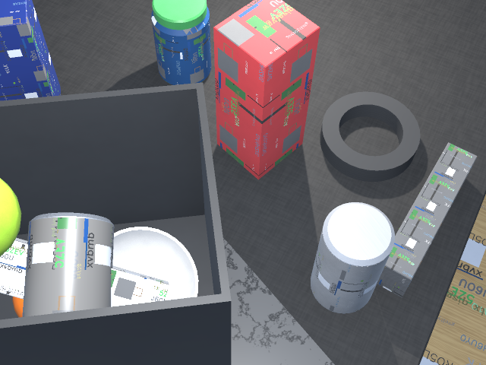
Input: Please tell me the depth of the spot at pixel column 161, row 25 as seen from the camera. Use m. Digits only.
Output: 0.779
Input: Depth ordering question: the can at column 67, row 263 in front of the box at column 425, row 218 relative to the camera? (yes/no)
Output: Yes
Input: Tell me which of the spot at pixel column 181, row 209 and the spot at pixel column 68, row 363 is more distant from the lens.
Output: spot at pixel column 181, row 209
Input: Which is more close to camera, the jar at column 182, row 40 or the spot at pixel column 0, row 26?
Output: spot at pixel column 0, row 26
Input: Need depth of the spot at pixel column 310, row 253 from the camera. Use m. Digits only.
Output: 0.736
Input: The spot at pixel column 203, row 50 and the spot at pixel column 385, row 230: which of them is farther from the lens?
Output: spot at pixel column 203, row 50
Input: how far away is the box at column 425, row 218 from the jar at column 182, row 40
Use m. Digits only.
Output: 0.339
